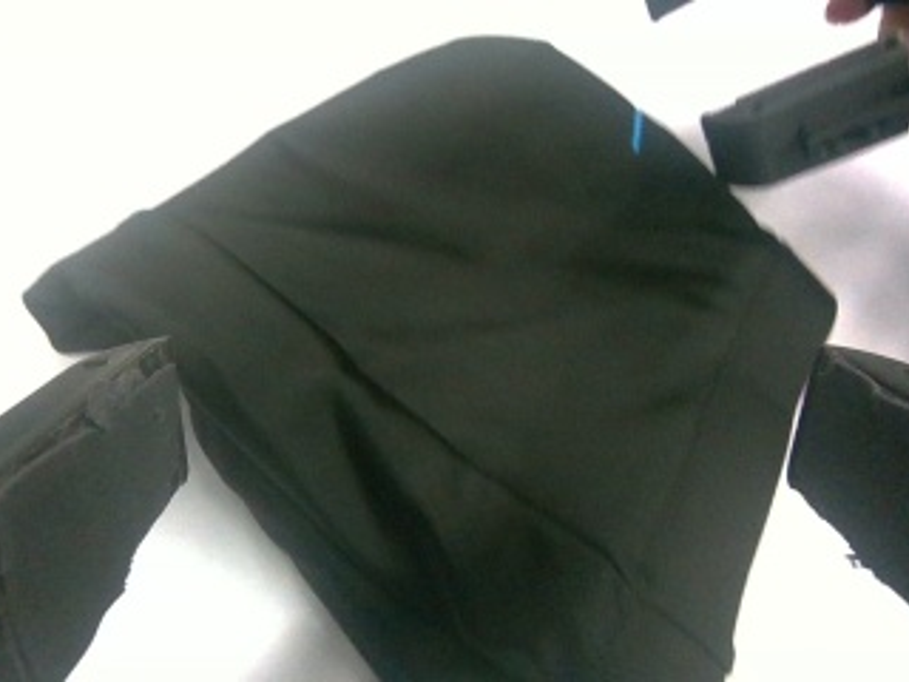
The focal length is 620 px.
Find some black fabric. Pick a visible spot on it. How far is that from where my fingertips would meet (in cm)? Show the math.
Where the fingertips would meet: at (481, 382), depth ≈ 11.4 cm
Black fabric: at (492, 322), depth ≈ 19.5 cm
Forward = object depth - fingertip depth = 19.5 - 11.4 = 8.1 cm
Right of the fingertips ≈ 1.0 cm
Down from the fingertips ≈ -1.4 cm
Straight-line distance = sqrt(forward^2 + right^2 + down^2) = sqrt(8.1^2 + 1.0^2 + (-1.4)^2) = 8.3 cm
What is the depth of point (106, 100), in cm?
22.3
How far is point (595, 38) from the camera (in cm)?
29.4
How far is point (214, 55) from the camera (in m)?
0.24
